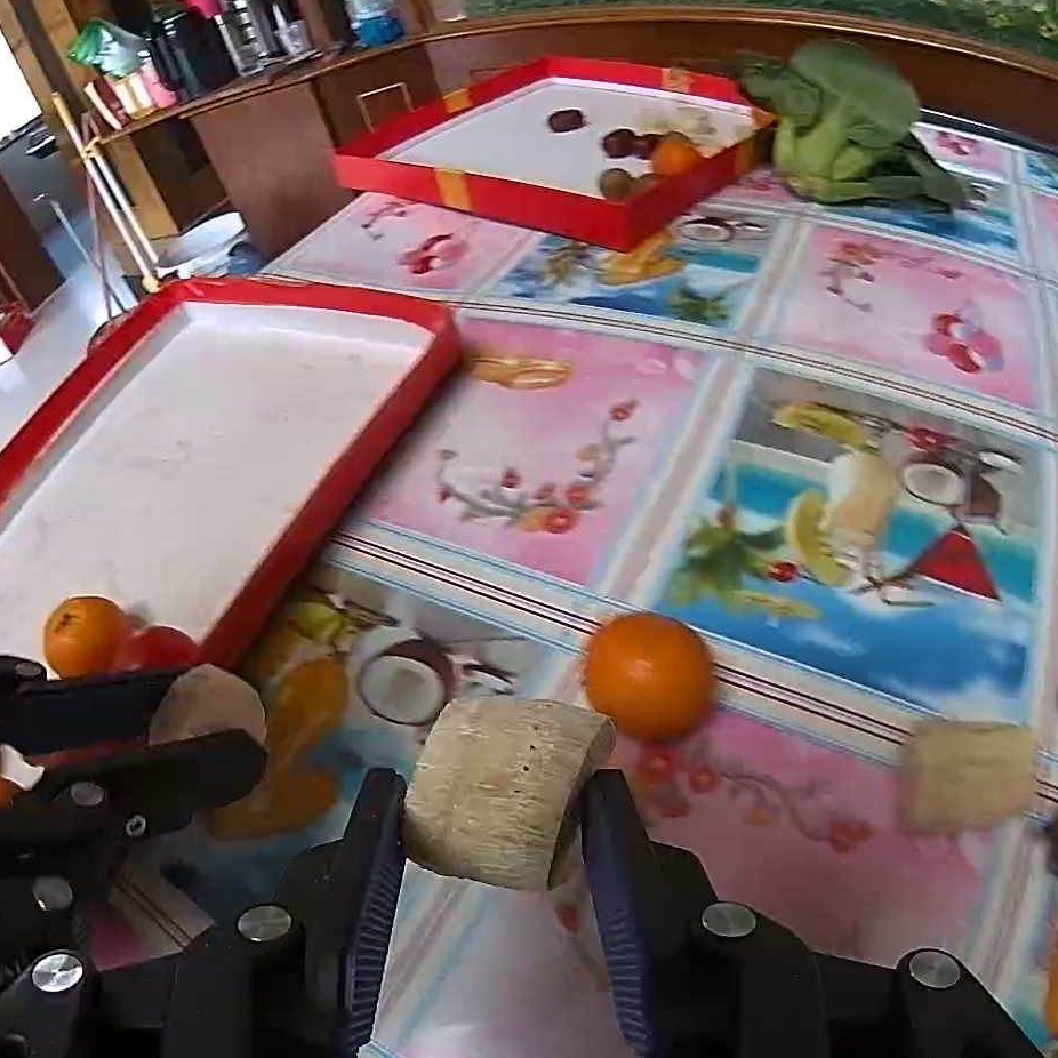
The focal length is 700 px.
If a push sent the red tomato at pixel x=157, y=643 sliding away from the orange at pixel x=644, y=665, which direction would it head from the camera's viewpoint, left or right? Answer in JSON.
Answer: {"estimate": "left"}
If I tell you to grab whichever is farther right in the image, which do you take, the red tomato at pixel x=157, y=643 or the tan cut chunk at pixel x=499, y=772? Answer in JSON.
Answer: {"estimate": "the tan cut chunk"}
